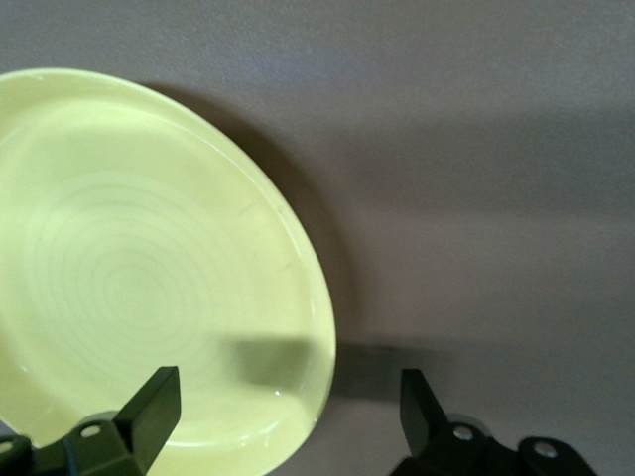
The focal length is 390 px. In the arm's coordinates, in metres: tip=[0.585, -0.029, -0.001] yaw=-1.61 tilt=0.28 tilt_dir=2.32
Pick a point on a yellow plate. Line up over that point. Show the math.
Yellow plate: pixel (153, 250)
Spot straight below the gripper: (294, 379)
Offset right in the image ≈ -0.054 m
Offset up in the image ≈ 0.057 m
Image right, in the arm's axes = (cos(yaw), sin(yaw)) = (cos(-1.61), sin(-1.61)) = (-0.039, -0.999)
Image up, in the arm's axes = (-sin(yaw), cos(yaw)) = (0.999, -0.039)
Move = offset right × image right + offset up × image up = -0.054 × (-0.039, -0.999) + 0.057 × (0.999, -0.039) = (0.059, 0.052) m
New position = tip + move = (0.585, -0.029) + (0.059, 0.052) = (0.644, 0.023) m
Length of the move = √(0.059² + 0.052²) = 0.079 m
Already lined up (within 0.02 m)? 0.079 ≥ 0.02, so no
